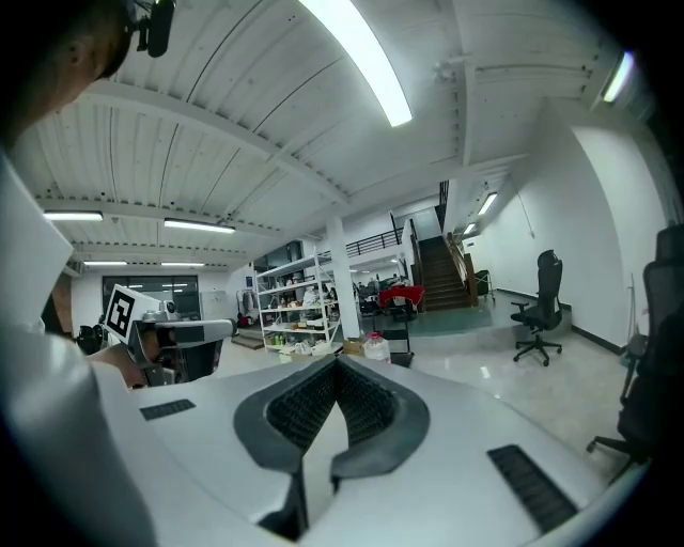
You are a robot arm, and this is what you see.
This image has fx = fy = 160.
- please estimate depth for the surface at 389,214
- 852.4 cm
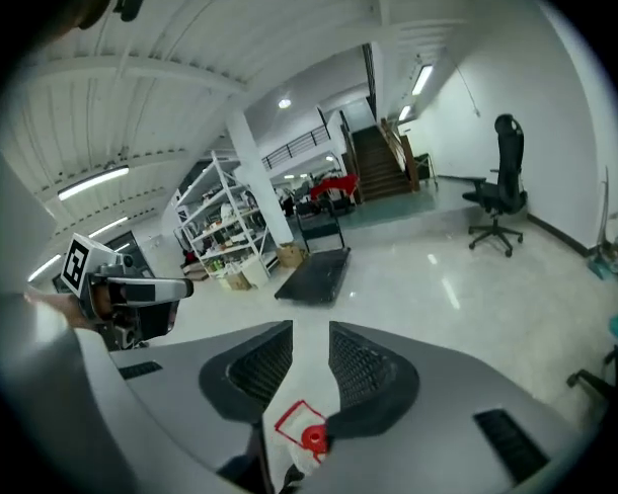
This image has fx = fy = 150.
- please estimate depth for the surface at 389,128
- 370.3 cm
